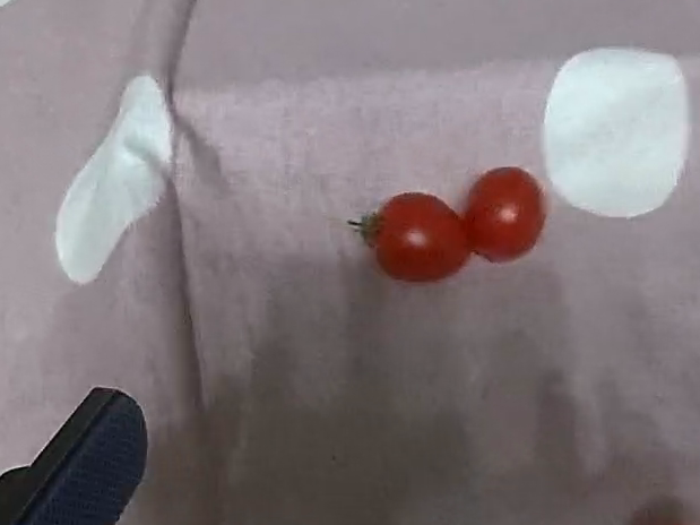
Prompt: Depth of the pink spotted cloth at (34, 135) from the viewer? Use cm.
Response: It's about 23.6cm away.

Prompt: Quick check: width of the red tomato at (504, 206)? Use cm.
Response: About 2.6cm across.

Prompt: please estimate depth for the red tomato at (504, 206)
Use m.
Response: It's roughly 0.219m from the lens.

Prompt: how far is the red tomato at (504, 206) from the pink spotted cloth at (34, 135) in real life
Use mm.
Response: Somewhere around 179mm.

